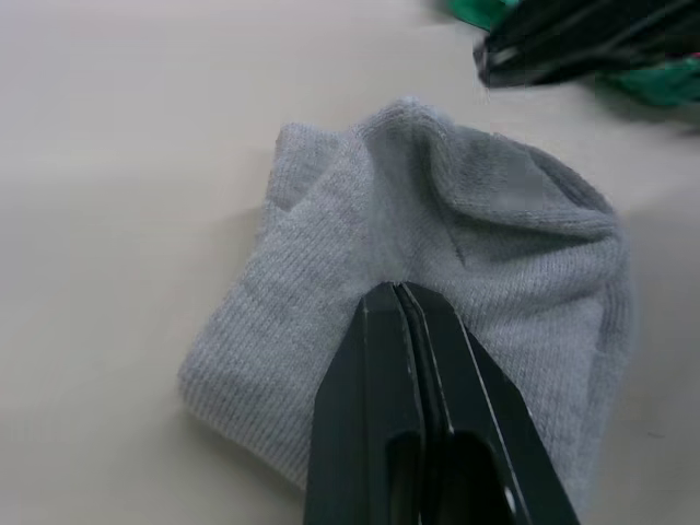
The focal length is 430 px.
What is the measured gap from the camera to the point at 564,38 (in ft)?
0.314

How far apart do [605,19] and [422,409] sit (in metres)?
0.091

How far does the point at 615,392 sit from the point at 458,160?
2.56 inches

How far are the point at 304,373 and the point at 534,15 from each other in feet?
0.309

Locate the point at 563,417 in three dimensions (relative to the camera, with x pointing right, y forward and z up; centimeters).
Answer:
(4.1, 8.1, -3.0)

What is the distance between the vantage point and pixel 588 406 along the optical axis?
9.1cm

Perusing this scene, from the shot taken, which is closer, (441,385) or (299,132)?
(441,385)

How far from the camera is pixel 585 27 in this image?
9.3 cm

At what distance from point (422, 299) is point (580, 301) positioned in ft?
0.151

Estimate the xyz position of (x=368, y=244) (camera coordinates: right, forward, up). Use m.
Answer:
(0.004, 0.096, 0.004)

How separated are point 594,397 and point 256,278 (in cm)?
7.7

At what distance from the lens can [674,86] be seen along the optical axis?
20.1cm

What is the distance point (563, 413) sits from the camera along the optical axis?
3.21 inches

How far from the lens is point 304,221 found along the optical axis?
9.4 centimetres

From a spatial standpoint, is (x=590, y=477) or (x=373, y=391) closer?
(x=373, y=391)

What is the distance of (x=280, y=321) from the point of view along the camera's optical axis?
0.266 feet

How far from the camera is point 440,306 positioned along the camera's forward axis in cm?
7.7

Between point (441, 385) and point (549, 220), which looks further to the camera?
point (549, 220)

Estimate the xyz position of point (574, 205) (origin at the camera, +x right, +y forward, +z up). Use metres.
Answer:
(0.059, 0.113, 0.015)

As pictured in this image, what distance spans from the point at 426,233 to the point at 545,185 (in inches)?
1.38

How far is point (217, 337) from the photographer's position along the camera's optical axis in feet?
0.258
